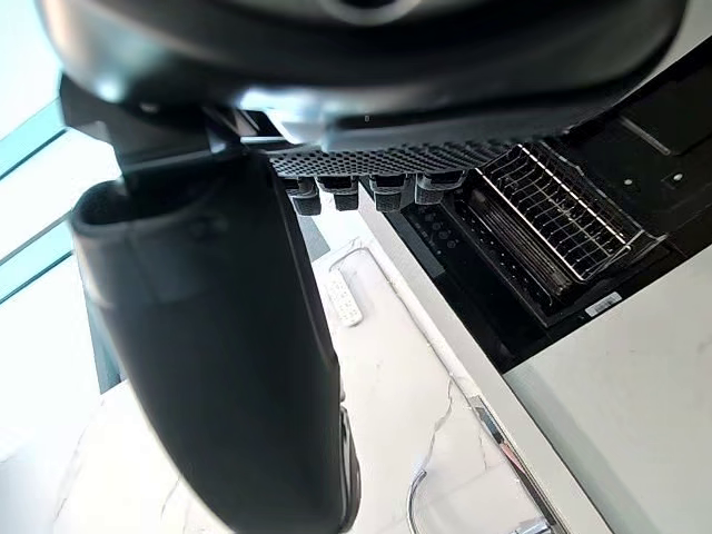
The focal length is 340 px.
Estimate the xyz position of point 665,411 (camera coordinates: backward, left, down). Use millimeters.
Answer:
(-474, -434, 200)

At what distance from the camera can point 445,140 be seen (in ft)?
0.198

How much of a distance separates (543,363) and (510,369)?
5.3 centimetres

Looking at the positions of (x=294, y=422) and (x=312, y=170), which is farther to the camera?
(x=312, y=170)

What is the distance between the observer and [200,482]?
0.205 ft

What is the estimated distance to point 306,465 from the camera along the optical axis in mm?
67

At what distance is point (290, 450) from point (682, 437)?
2.085 ft

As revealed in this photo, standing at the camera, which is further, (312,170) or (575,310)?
(575,310)

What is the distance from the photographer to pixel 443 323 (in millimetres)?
565

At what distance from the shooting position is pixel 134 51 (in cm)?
4.2

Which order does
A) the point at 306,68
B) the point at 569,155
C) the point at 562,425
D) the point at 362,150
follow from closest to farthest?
the point at 306,68, the point at 362,150, the point at 562,425, the point at 569,155

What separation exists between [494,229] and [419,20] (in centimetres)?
68.1

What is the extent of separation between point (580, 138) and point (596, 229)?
20.7 cm

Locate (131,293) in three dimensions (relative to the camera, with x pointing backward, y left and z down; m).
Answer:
(-0.049, 0.033, 0.003)

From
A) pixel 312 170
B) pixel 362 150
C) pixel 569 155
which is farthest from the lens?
pixel 569 155

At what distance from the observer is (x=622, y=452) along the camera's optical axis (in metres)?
0.466

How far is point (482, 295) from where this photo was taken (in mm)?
606

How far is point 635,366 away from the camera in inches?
19.93

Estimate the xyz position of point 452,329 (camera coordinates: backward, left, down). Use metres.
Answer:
(-0.557, -0.149, 0.098)

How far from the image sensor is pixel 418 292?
597mm

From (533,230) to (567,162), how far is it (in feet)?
0.515

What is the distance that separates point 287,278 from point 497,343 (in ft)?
1.856

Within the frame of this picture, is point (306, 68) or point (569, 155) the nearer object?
point (306, 68)
